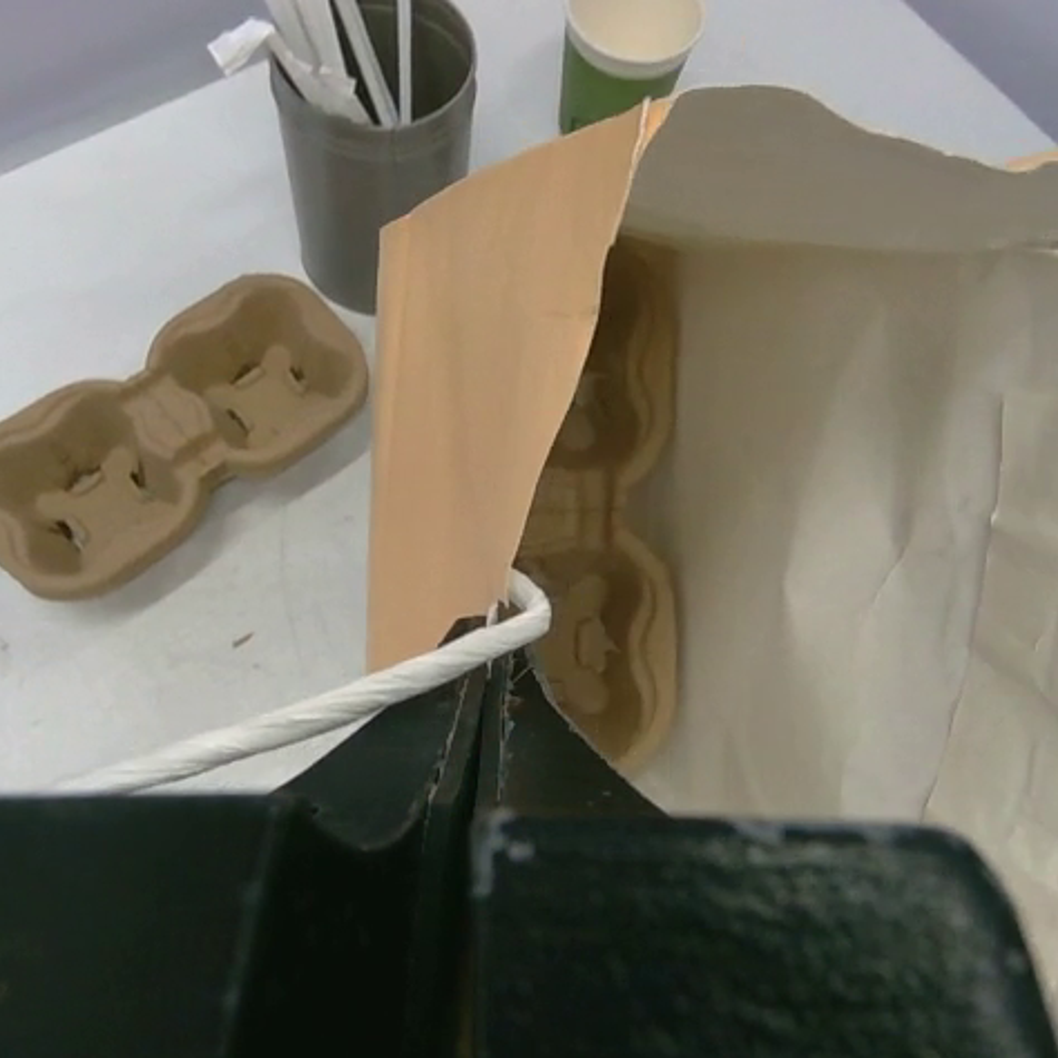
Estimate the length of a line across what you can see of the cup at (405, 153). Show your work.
Actual size ≈ 9.7 cm
Edge pixels: (289, 175), (469, 142)
Size in pixels = √((469 − 289)² + (175 − 142)²) = 183 px
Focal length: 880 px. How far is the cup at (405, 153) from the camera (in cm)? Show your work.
Distance = focal length × actual size ÷ size in pixels = 880 × 9.7 ÷ 183 = 46.6 cm
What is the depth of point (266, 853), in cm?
3.5
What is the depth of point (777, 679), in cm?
24.4
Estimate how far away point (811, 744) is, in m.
0.238
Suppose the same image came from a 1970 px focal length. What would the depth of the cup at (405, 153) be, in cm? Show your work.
Distance = focal length × actual size ÷ size in pixels = 1970 × 9.7 ÷ 183 = 104.4 cm
